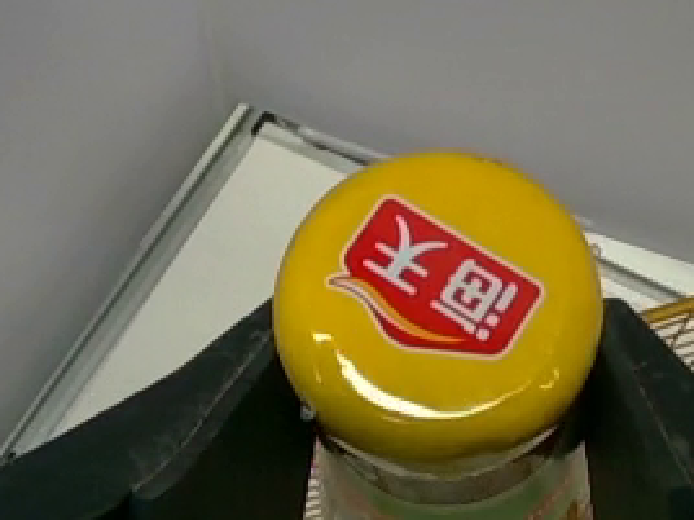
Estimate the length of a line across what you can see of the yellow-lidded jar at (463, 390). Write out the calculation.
Real size ≈ 3.0 cm
Endpoints: (299, 390), (578, 390)
Apparent size = 578 − 299 = 279 px
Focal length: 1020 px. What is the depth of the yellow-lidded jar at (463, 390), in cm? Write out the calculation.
Distance from the camera = focal length × real size / apparent size = 1020 × 3.0 / 279 = 11.0 cm
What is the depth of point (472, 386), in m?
0.106
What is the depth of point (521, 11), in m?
0.433
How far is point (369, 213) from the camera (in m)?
0.118
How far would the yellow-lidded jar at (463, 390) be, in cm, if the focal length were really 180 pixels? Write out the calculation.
Distance from the camera = focal length × real size / apparent size = 180 × 3.0 / 279 = 1.9 cm
